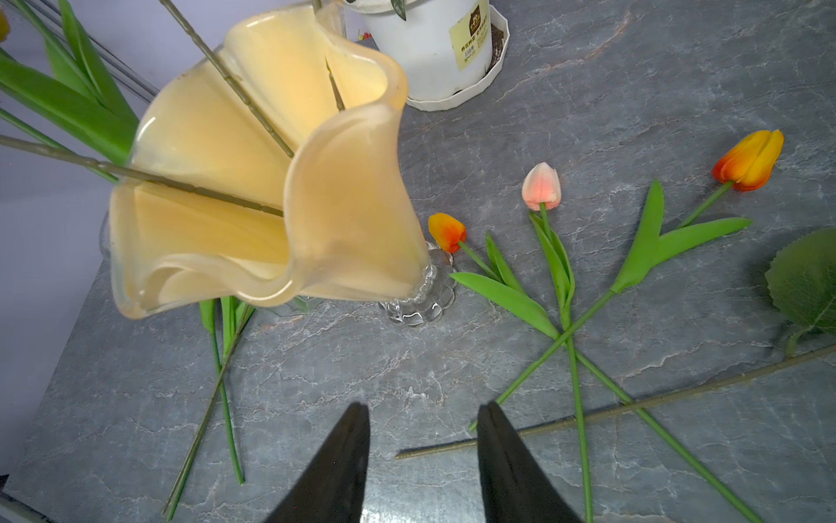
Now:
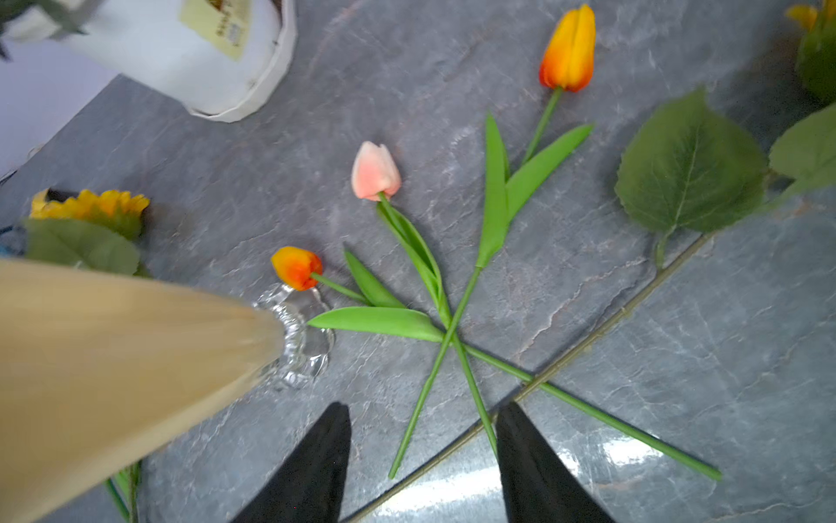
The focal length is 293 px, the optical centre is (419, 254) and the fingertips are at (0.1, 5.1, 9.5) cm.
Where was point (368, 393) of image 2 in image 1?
[468, 355]
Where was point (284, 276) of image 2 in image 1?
[437, 233]
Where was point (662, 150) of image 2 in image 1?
[817, 261]
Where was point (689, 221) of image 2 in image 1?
[828, 327]
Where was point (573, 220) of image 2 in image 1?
[708, 289]
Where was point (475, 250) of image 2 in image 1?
[608, 279]
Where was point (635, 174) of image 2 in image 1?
[787, 270]
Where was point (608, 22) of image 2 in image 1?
[786, 151]
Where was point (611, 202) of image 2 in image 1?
[750, 288]
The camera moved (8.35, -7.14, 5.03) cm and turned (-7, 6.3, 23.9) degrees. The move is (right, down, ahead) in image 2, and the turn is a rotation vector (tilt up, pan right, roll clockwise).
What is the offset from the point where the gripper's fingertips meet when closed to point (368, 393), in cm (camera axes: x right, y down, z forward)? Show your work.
Match in image 1: (468, 355)
Lens distortion: small
With the camera's turn undone = (468, 355) rotated by (7, -6.3, -23.9) degrees = (463, 296)
Disparity in y = 296 - 393 = -97 px
Pixels from centre = 296 - 254 = 42 px
Depth = (focal length × move down - pixels from centre × move ahead) / disparity = (293 × (-7.14) - 42 × 5.03) / (-97) = (-2092.02 - 211.26) / (-97) = -2303.28 / (-97) = 23.7 cm
Right of the camera ≈ -4.2 cm
Down from the camera ≈ 10.5 cm
From the fingertips = (right, down, depth) - fingertips = (-4.2, 10.5, 23.7) - (0.1, 5.1, 9.5) = (-4.3, 5.4, 14.2) cm
Is that point where the fingertips would close? no
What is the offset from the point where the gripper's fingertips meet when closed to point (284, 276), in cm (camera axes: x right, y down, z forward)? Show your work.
Match in image 1: (437, 233)
Lens distortion: small
With the camera's turn undone = (437, 233) rotated by (7, -6.3, -23.9) degrees = (388, 199)
Disparity in x = 388 - 284 = 104 px
Pixels from centre = 388 - 419 = -31 px
Depth = (focal length × move right - pixels from centre × move ahead) / disparity = (293 × 8.35 - (-31) × 5.03) / 104 = (2446.55 - (-155.93)) / 104 = 2602.48 / 104 = 25.0 cm
Right of the camera ≈ -11.7 cm
Down from the camera ≈ 1.7 cm
From the fingertips = (right, down, depth) - fingertips = (-11.7, 1.7, 25.0) - (0.1, 5.1, 9.5) = (-11.8, -3.4, 15.5) cm
Is that point where the fingertips would close? no
